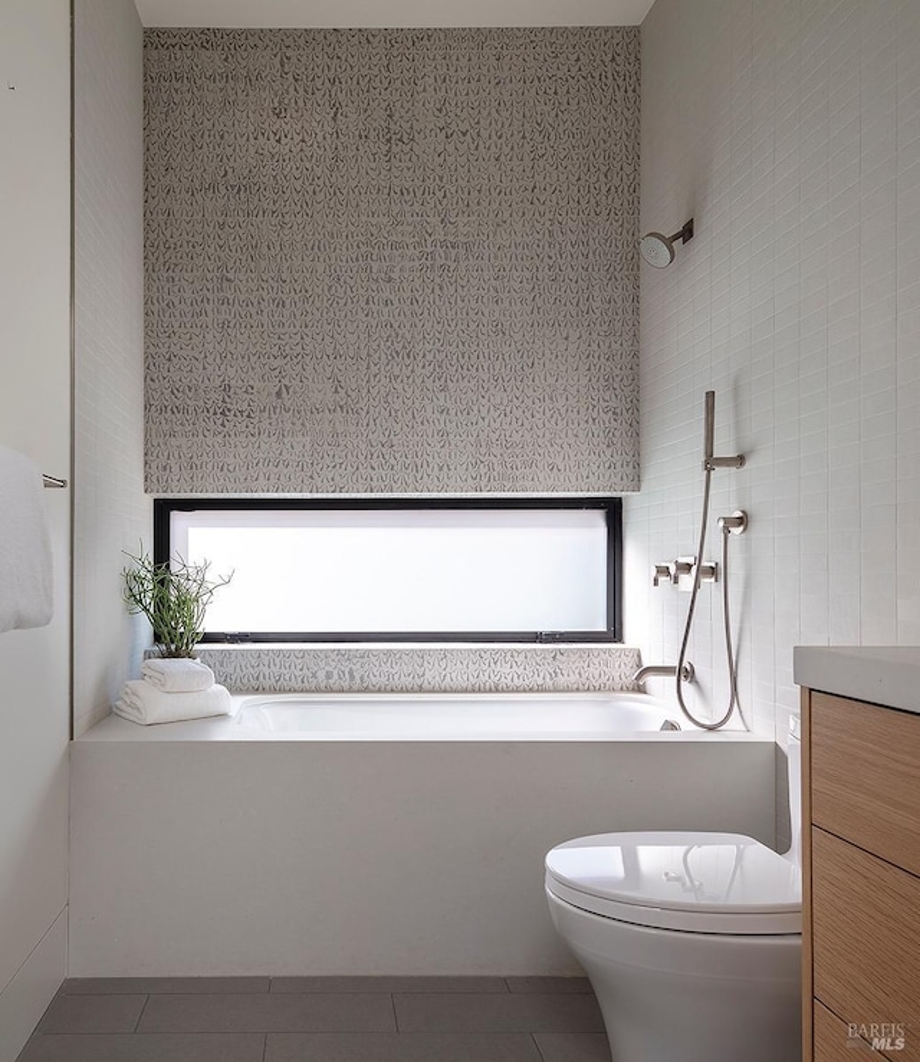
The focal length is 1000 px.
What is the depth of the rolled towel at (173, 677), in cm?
281.1
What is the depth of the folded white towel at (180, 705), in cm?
276.6
